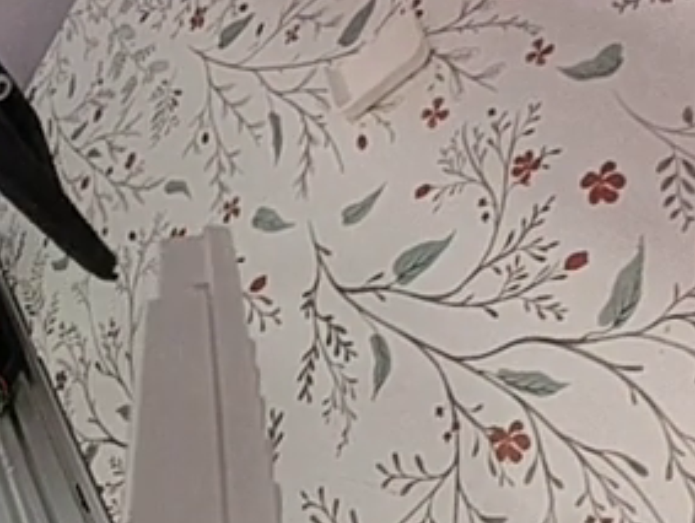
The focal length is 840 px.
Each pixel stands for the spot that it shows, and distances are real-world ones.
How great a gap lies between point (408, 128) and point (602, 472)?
174 millimetres

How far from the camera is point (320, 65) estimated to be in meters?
0.424

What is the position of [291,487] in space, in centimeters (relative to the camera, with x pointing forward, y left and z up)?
(34.7, 2.3, -9.6)

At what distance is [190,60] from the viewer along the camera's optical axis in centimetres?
52.0

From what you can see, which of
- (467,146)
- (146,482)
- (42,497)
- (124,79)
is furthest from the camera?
(124,79)

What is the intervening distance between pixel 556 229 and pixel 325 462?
132mm

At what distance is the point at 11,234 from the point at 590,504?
1.732 ft

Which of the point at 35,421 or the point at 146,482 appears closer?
the point at 146,482

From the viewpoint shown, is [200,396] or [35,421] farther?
[35,421]

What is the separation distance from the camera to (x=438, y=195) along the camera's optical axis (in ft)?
1.129

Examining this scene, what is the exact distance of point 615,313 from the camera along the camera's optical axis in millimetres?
273

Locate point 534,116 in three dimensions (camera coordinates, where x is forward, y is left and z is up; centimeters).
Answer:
(32.2, -7.4, 5.6)

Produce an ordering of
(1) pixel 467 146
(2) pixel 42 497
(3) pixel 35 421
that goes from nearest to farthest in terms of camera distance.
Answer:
(1) pixel 467 146, (2) pixel 42 497, (3) pixel 35 421

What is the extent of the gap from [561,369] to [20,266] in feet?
1.501

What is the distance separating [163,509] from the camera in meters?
0.073

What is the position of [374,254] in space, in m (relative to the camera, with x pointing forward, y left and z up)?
(0.358, -0.011, 0.003)

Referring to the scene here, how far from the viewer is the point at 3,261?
633mm

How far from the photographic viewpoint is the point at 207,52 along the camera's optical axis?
508 mm

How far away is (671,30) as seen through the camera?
28.8 centimetres

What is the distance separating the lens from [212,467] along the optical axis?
78 millimetres

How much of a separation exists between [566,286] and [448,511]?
0.294ft

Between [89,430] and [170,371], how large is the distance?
400mm

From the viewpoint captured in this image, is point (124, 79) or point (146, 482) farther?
point (124, 79)
